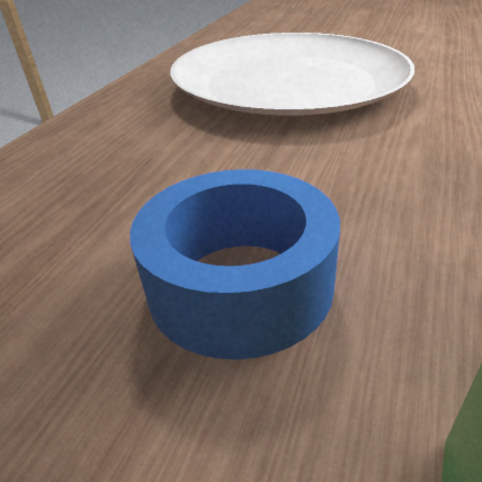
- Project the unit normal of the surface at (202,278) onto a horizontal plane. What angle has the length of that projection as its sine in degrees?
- 0°
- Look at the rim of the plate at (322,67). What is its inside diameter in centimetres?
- 27.1 centimetres
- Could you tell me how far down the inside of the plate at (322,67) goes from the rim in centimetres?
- 2.0 centimetres
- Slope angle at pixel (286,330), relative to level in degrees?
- 90°
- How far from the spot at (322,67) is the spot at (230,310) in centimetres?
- 46.1 centimetres
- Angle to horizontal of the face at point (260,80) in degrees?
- 0°
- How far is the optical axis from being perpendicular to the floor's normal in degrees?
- 38°
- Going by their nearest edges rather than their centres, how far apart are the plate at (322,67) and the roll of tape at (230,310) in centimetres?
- 15.4 centimetres
